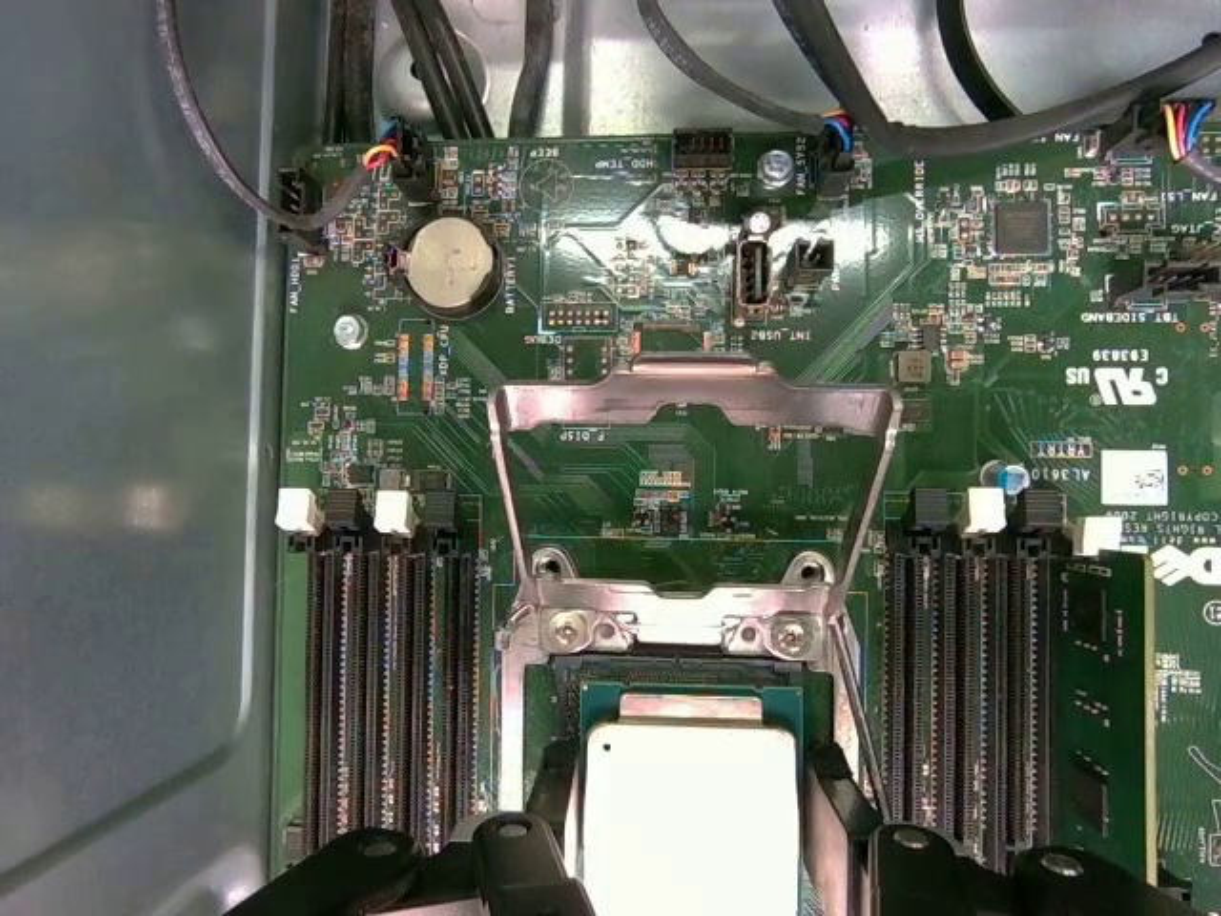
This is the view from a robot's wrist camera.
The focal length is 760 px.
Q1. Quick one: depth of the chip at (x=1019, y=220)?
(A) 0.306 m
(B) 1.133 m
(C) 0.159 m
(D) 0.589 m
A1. (C)

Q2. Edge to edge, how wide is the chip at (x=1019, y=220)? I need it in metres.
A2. 0.011 m.

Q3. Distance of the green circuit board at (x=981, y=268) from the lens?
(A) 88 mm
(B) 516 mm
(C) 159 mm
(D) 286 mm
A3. (C)

